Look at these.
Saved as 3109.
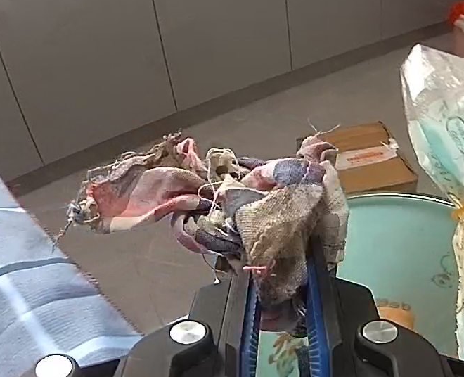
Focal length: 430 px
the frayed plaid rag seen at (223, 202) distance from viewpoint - 4.3 inches.
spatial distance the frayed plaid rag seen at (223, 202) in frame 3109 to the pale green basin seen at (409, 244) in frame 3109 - 10.1 inches.
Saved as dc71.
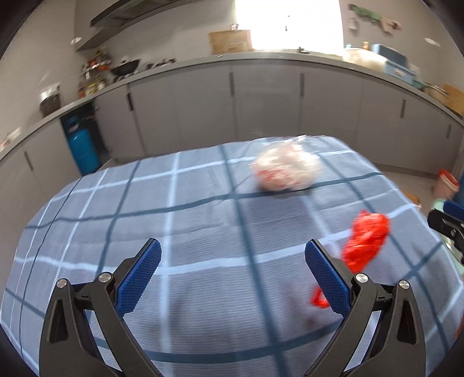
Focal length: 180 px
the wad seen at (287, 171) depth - 9.6 inches.
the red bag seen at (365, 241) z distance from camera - 5.7 inches.
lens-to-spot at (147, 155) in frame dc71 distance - 55.4 inches.
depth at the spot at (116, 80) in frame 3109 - 44.0 inches.
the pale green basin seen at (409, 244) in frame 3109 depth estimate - 12.6 inches.
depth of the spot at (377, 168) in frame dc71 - 42.4 inches.
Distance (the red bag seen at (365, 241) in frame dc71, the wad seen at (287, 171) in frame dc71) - 5.6 inches.
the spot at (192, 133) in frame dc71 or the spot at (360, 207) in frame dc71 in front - The spot at (360, 207) in frame dc71.
